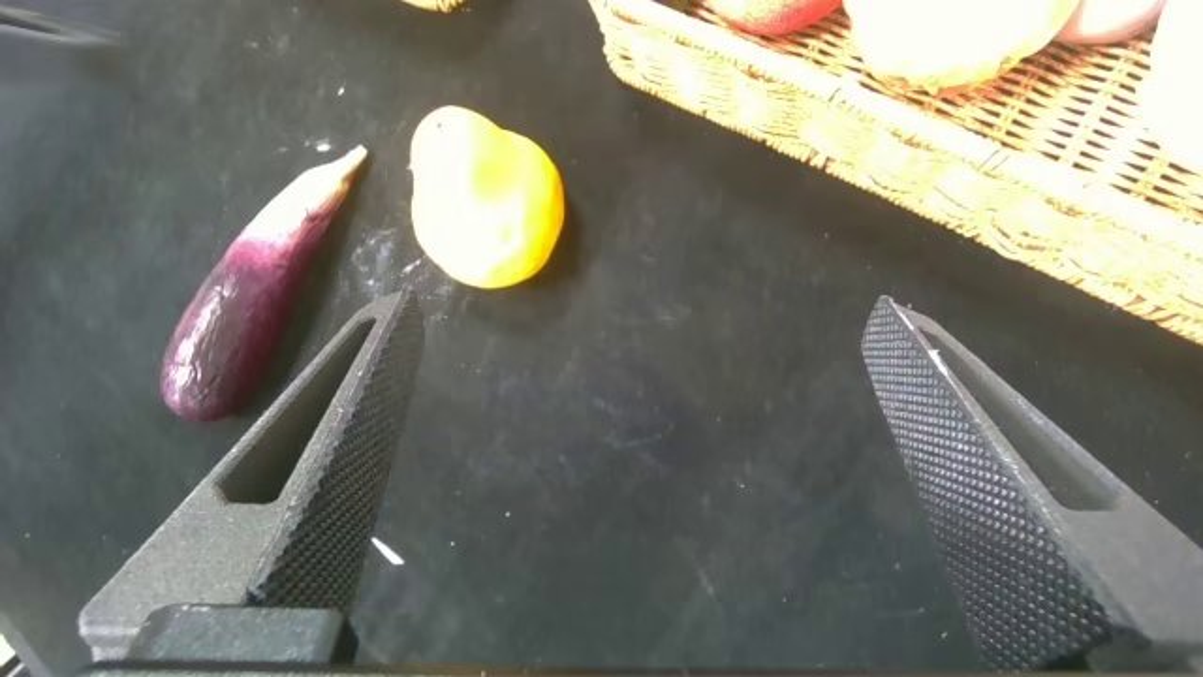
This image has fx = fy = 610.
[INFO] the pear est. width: 6.8 centimeters
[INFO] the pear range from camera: 26.0 centimeters
